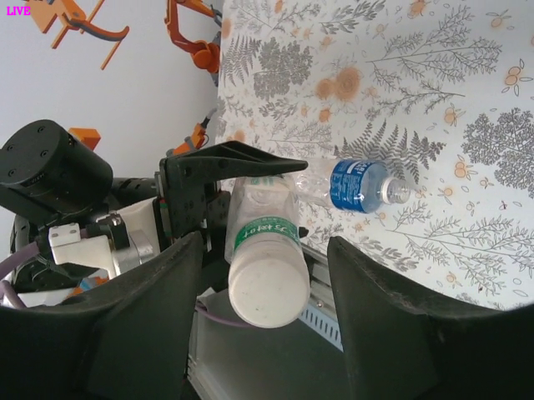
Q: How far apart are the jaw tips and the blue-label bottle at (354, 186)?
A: about 257 millimeters
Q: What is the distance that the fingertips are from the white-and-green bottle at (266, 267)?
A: about 16 millimeters
